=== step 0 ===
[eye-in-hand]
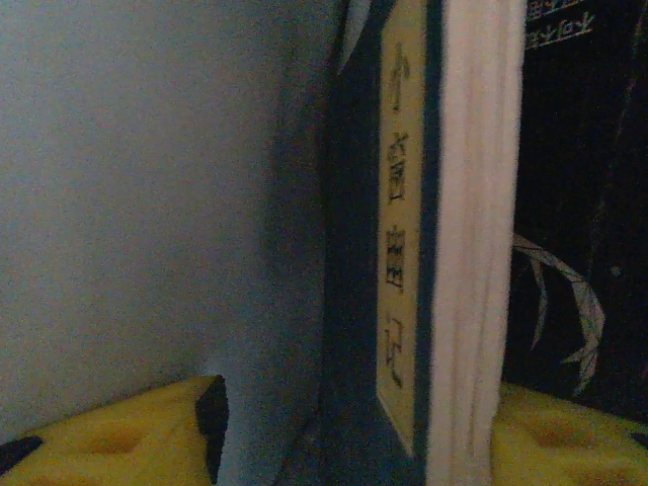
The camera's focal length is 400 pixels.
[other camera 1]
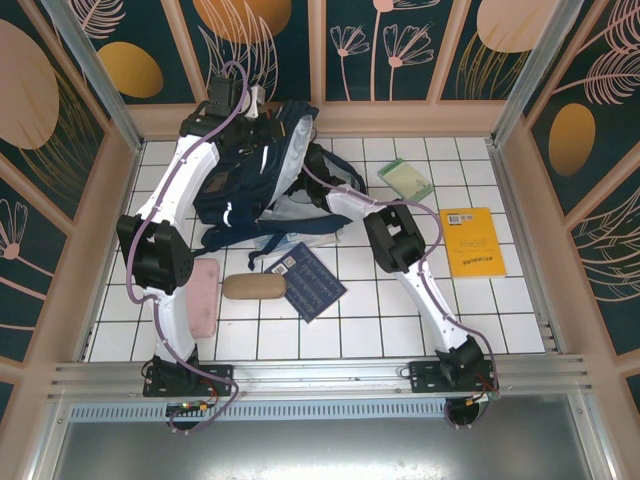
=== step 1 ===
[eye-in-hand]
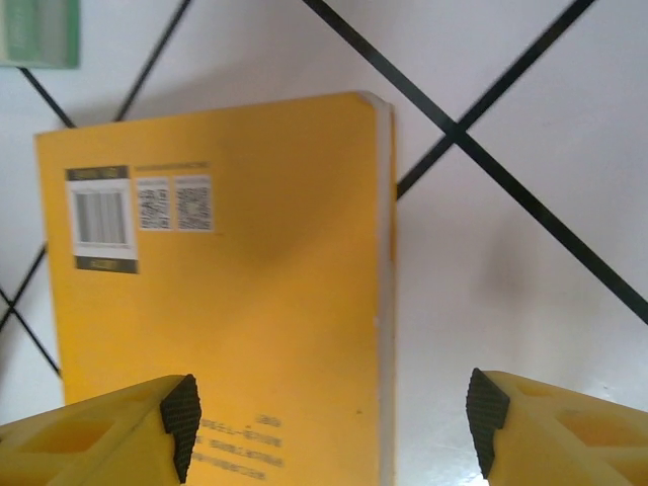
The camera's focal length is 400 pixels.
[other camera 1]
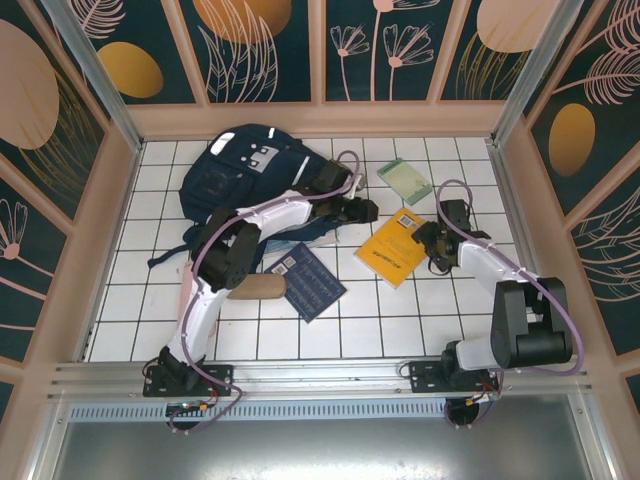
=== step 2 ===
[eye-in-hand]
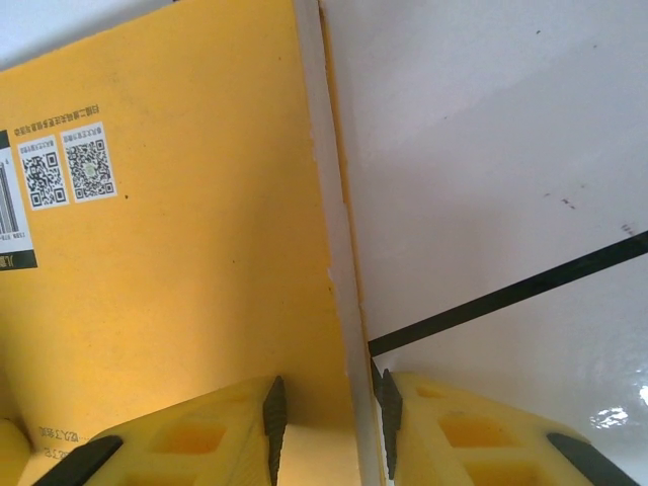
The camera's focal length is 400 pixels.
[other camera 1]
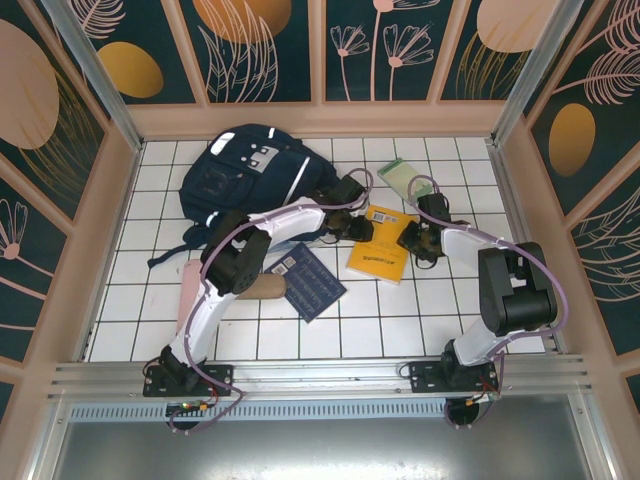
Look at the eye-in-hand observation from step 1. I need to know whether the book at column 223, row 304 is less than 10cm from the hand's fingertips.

yes

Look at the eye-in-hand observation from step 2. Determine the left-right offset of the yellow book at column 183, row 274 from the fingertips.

left by 3.6cm

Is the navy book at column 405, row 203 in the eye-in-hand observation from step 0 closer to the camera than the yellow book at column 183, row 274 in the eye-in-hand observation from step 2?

yes

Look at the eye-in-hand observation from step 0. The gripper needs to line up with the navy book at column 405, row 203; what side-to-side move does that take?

right by 1.1cm

